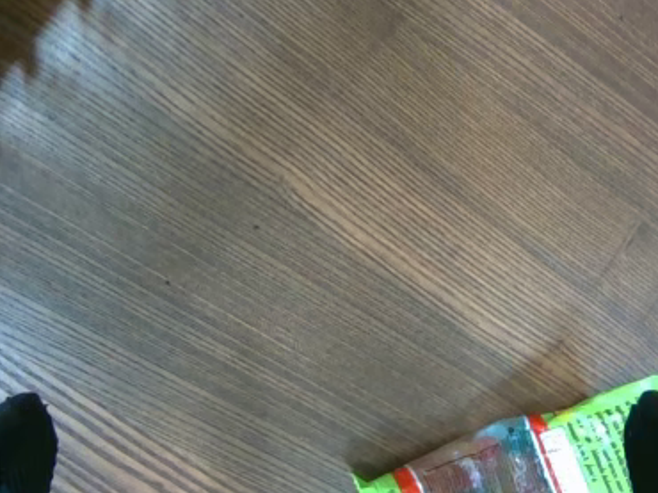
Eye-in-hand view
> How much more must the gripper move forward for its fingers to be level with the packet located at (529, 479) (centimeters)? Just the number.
11.8
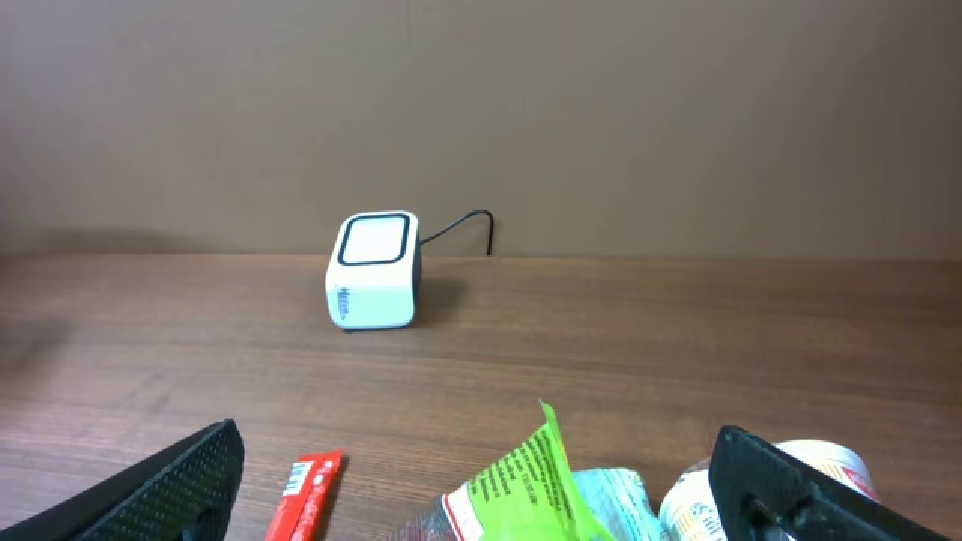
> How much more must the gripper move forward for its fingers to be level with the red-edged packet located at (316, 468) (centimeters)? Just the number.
17.2
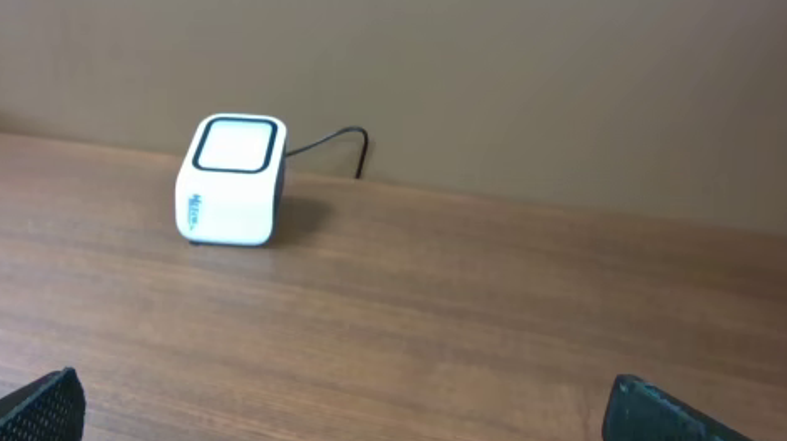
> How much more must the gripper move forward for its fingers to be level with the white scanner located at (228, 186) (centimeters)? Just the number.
37.2
